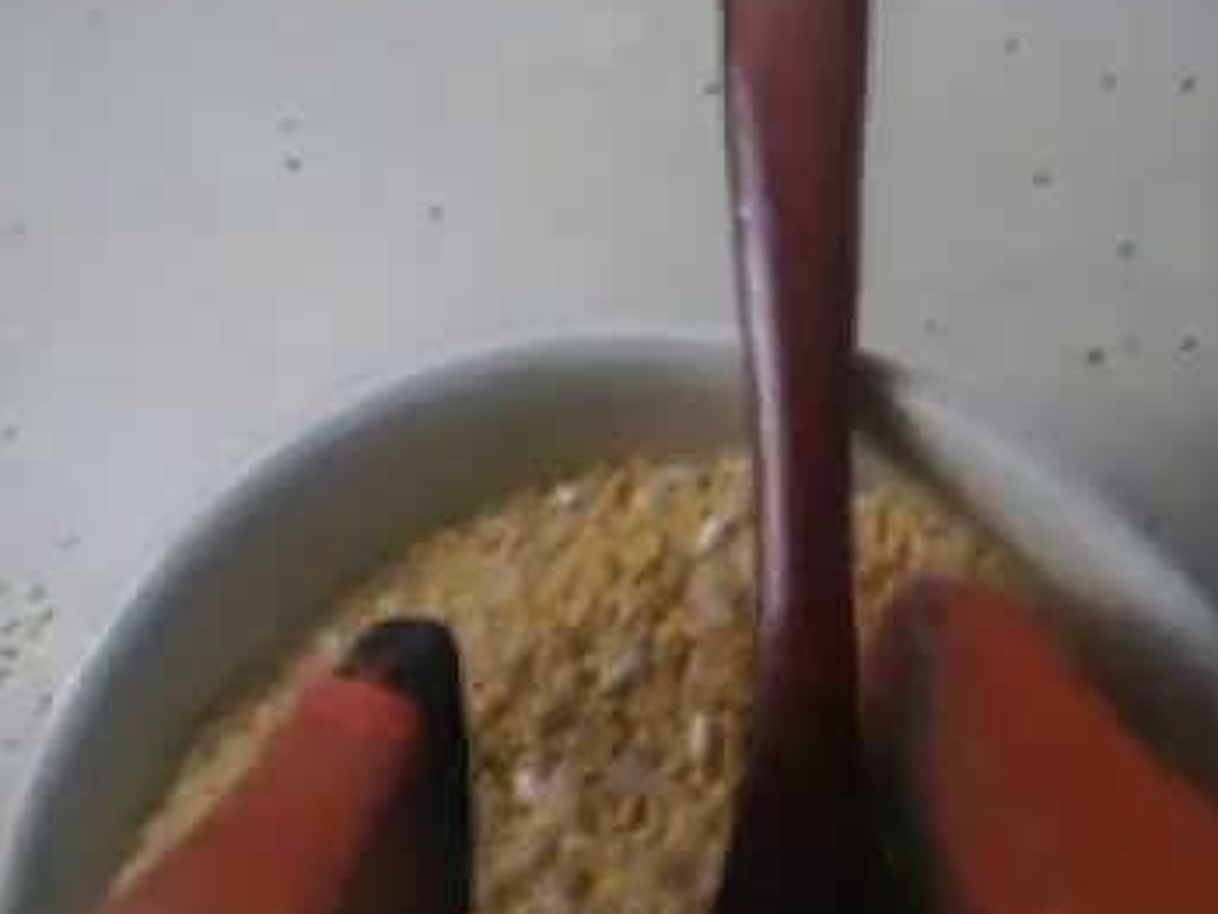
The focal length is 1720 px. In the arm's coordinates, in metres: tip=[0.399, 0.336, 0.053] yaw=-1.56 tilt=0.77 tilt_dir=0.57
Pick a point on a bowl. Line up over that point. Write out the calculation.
Bowl: at (484, 425)
Spot straight below the gripper: (966, 770)
Error right in the picture ~ -0.031 m
Error up in the picture ~ 0.030 m
Picture right, in the arm's axes = (cos(yaw), sin(yaw)) = (cos(-1.56), sin(-1.56)) = (0.011, -1.000)
Picture up, in the arm's axes = (-sin(yaw), cos(yaw)) = (1.000, 0.011)
Move = error right * picture right + error up * picture up = -0.031 * (0.011, -1.000) + 0.030 * (1.000, 0.011) = (0.030, 0.031) m
New position = tip + move = (0.399, 0.336) + (0.030, 0.031) = (0.429, 0.367) m
Distance to move = sqrt(0.030**2 + 0.031**2) = 0.043 m
Lined up to begin with (within 0.02 m)? 0.043 >= 0.02, so no
